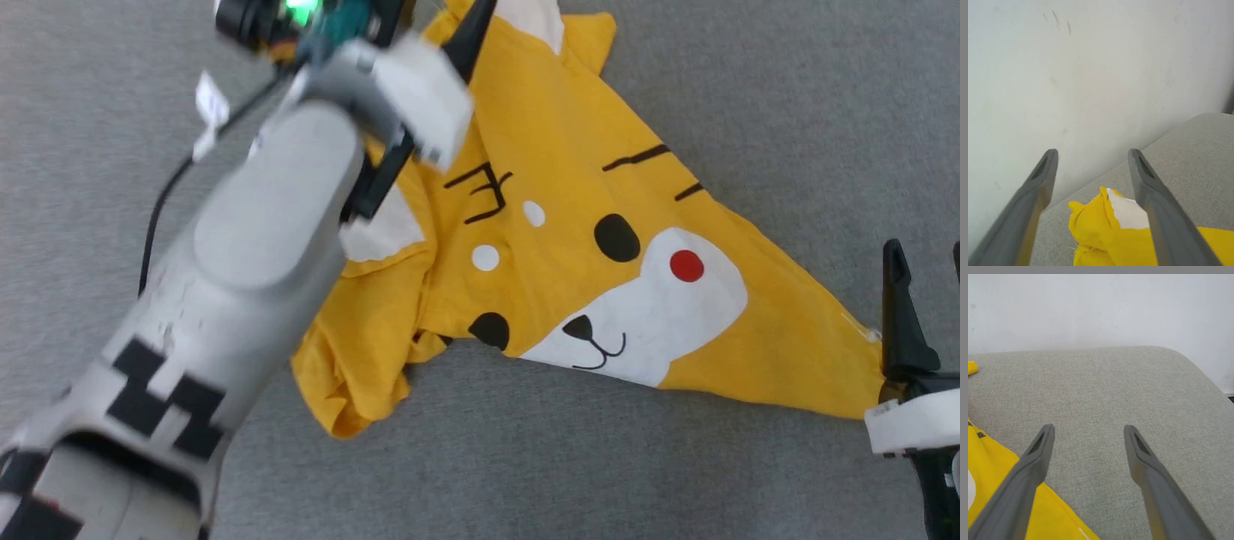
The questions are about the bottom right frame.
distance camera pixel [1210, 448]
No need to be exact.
22 cm.

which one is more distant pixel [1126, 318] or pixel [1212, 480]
Pixel [1126, 318].

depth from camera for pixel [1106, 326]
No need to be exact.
44 cm.

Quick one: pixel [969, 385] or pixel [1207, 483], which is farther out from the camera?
Pixel [969, 385].

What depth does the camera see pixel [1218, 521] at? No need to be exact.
17 cm.

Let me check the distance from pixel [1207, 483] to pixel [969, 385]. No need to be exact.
31 cm.

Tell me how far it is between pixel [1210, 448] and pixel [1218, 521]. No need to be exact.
8 cm.

